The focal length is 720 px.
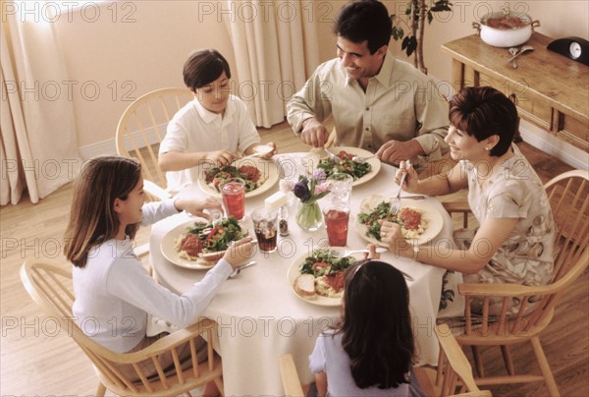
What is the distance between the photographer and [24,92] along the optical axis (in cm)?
402

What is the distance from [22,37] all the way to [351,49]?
2.00 m

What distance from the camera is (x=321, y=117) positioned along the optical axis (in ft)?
10.9

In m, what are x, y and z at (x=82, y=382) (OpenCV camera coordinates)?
(-0.88, 0.77, 3.01)

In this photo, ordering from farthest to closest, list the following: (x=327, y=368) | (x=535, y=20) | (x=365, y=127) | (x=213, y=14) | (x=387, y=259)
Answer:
(x=213, y=14) > (x=535, y=20) > (x=365, y=127) > (x=387, y=259) > (x=327, y=368)

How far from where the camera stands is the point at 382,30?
2.85m

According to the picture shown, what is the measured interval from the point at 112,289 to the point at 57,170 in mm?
2443

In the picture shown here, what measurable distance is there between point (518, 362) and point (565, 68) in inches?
53.4

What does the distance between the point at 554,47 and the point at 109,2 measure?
2.46 meters

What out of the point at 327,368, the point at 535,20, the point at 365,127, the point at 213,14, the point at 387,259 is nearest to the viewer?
the point at 327,368

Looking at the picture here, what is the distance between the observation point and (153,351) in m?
2.16

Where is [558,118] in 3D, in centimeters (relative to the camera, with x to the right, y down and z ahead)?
(115, -35, 316)

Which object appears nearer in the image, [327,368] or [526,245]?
[327,368]

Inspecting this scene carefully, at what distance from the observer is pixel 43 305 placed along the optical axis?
2096 millimetres

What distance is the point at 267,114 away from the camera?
4805 millimetres

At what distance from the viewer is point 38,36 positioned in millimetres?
4016

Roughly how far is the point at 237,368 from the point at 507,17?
7.83ft

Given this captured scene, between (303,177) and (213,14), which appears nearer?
(303,177)

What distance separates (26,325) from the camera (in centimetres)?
333

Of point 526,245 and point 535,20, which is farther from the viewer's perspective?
point 535,20

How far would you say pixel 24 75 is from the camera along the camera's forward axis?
3994mm

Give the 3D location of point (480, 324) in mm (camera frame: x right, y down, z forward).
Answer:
(634, 430, 2469)

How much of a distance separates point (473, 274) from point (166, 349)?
107cm
